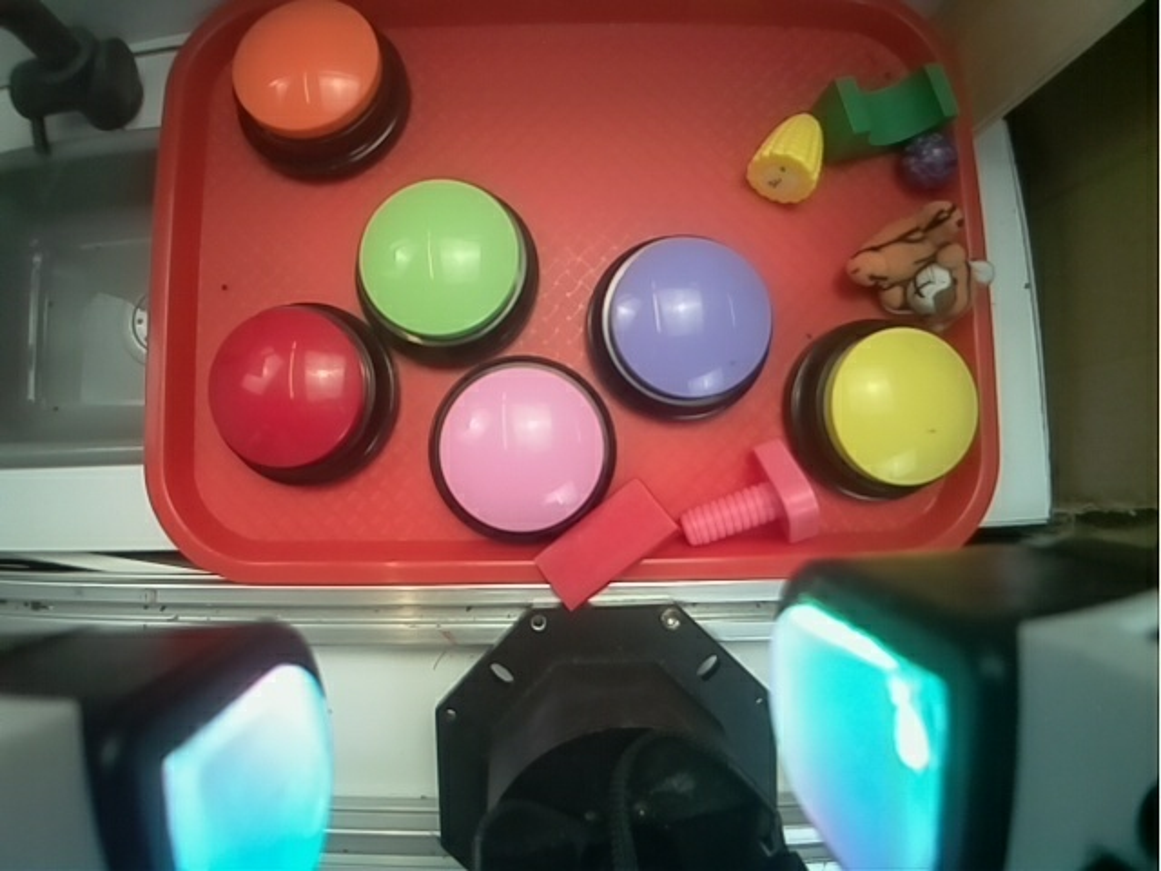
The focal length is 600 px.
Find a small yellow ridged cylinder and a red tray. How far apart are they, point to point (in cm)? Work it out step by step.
Small yellow ridged cylinder: at (784, 158), depth ≈ 26.8 cm
Red tray: at (599, 127), depth ≈ 29.5 cm
Gap in the image plane ≈ 8.7 cm
Depth gap = 29.5 - 26.8 = 2.7 cm
Distance = sqrt(gap in the image plane^2 + depth gap^2) = sqrt(8.7^2 + 2.7^2) = 9.1 cm
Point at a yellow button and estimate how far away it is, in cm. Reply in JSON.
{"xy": [898, 405], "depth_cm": 25.3}
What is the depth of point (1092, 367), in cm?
28.0
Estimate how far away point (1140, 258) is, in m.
0.250
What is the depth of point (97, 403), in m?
0.284
